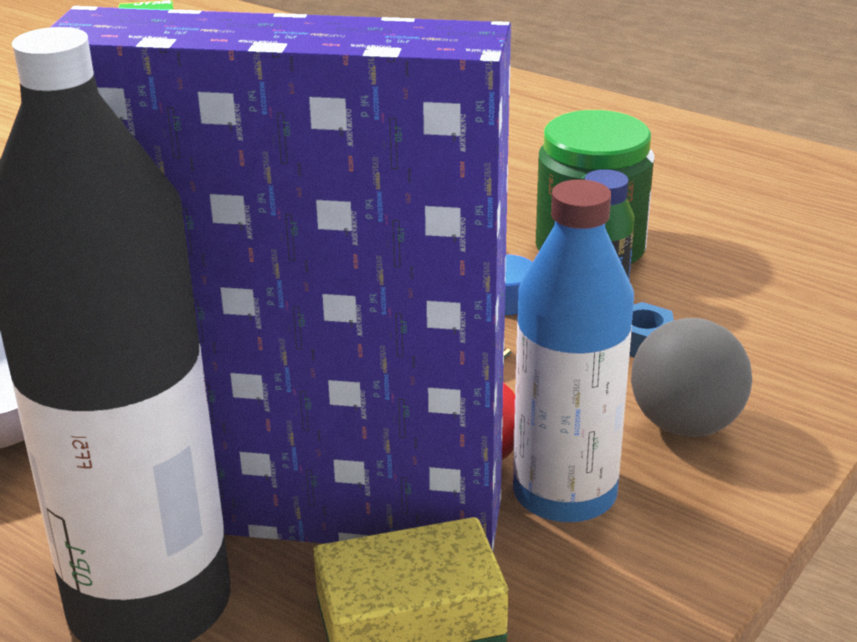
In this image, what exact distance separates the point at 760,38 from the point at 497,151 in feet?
11.471

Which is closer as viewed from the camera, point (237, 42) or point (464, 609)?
point (237, 42)

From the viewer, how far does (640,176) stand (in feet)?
3.087

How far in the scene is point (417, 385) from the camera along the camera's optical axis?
0.659 meters

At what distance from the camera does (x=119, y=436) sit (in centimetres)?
58.6

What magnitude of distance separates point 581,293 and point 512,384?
0.658ft

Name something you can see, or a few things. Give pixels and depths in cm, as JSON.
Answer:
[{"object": "bottle", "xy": [572, 362], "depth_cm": 68.2}]

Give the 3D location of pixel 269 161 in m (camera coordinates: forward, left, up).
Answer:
(0.603, 0.074, 0.074)

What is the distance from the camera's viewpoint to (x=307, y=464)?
0.698m

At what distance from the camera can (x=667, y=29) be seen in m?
3.935

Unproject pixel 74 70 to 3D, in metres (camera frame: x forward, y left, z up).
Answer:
(0.526, 0.144, 0.102)

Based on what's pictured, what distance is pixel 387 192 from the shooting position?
23.72 inches

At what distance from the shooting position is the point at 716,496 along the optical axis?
29.84 inches

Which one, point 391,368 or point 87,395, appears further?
point 391,368

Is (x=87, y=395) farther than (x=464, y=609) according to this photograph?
No

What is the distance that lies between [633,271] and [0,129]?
0.625 m

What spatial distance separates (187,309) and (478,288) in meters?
0.139

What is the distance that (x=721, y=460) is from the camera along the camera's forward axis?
787mm
